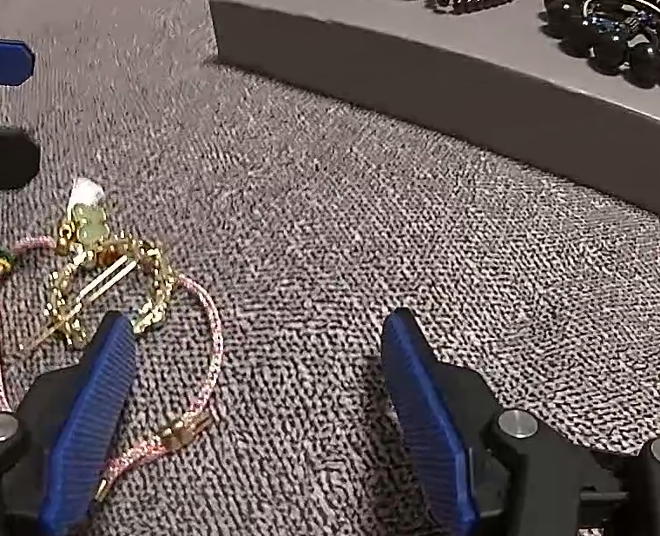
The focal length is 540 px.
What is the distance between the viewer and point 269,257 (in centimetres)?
15.9

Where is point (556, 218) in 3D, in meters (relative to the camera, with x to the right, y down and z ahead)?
(0.079, -0.015, 0.174)

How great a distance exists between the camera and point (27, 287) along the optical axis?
5.71 inches

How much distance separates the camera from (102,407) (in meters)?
0.092

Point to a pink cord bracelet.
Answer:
[103, 309]

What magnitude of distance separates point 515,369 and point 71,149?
177 millimetres

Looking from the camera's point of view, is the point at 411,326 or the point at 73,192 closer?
the point at 411,326

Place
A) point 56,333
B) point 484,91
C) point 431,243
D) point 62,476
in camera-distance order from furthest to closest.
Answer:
point 484,91 > point 431,243 > point 56,333 > point 62,476

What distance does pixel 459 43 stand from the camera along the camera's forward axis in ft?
0.605

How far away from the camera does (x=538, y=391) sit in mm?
130

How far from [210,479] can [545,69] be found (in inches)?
6.67

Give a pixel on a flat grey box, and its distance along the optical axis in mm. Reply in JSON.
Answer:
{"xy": [502, 109], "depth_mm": 188}

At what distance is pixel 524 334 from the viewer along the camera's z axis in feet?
0.468

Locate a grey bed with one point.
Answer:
[432,318]

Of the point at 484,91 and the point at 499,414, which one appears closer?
the point at 499,414

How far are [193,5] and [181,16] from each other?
0.015m

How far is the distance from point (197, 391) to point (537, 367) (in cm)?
8.9

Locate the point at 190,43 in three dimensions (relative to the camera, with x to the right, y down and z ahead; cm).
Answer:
(-7.2, -11.7, 25.5)

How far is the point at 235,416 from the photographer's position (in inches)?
4.99

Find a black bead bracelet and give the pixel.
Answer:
[632,31]

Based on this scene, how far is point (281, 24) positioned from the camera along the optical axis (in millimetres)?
214
